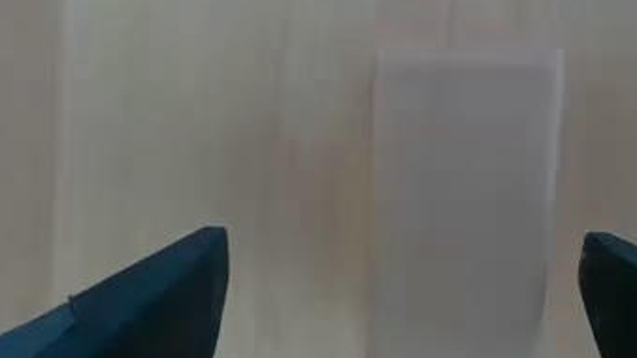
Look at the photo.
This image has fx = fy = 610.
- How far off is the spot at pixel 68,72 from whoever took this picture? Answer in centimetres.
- As far as I can tell, the spot at pixel 68,72 is 13.6 cm from the camera.
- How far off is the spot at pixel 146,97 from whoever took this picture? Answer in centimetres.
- As far as I can tell, the spot at pixel 146,97 is 13.5 cm from the camera.
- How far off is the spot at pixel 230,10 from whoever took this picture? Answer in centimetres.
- As far as I can tell, the spot at pixel 230,10 is 12.9 cm from the camera.
